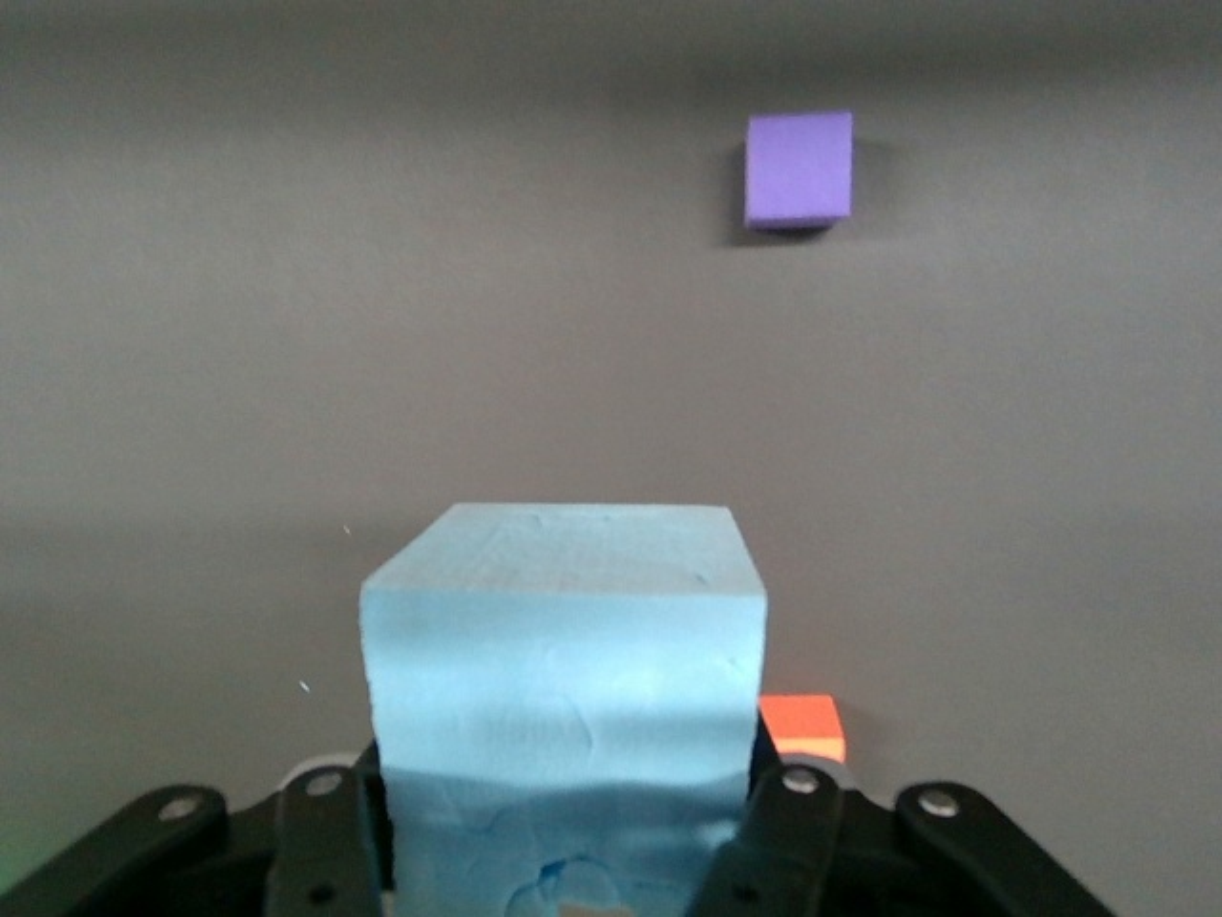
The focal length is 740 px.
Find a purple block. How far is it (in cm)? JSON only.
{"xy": [800, 170], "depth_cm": 44.8}
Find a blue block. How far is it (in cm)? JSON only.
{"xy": [564, 669], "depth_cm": 9.8}
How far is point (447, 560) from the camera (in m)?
0.11
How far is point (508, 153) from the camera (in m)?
0.52
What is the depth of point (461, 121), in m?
0.52
